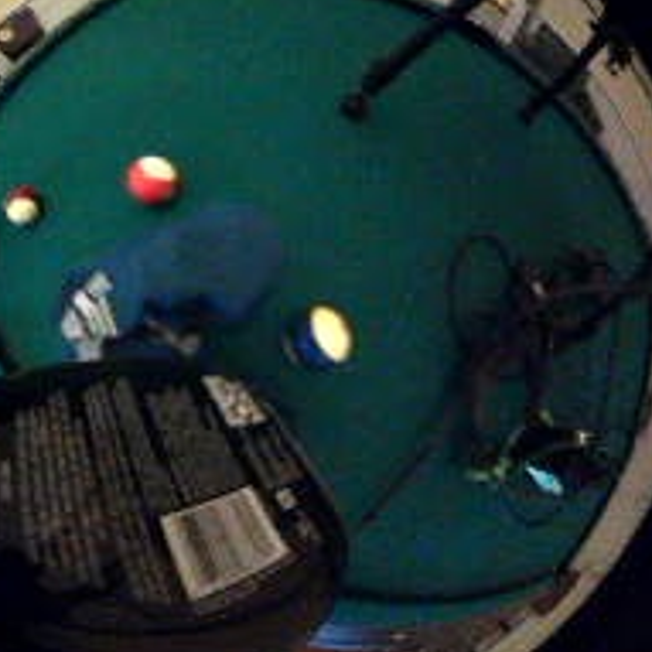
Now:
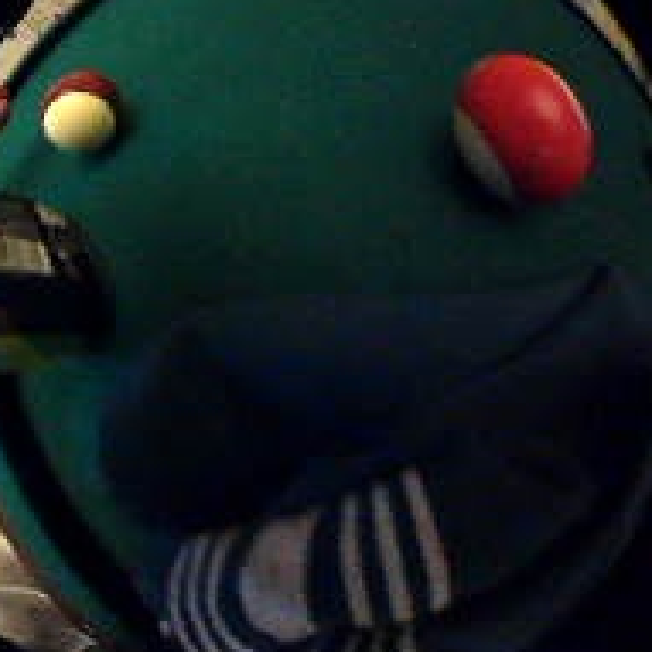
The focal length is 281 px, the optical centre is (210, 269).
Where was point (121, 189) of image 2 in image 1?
[31, 241]
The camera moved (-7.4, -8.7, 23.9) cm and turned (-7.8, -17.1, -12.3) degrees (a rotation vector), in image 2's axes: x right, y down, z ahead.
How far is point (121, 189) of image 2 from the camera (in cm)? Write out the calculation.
Same point in image 1: (31, 241)
Lens distortion: too large to triangulate
Estimated depth ≈ 16.5 cm
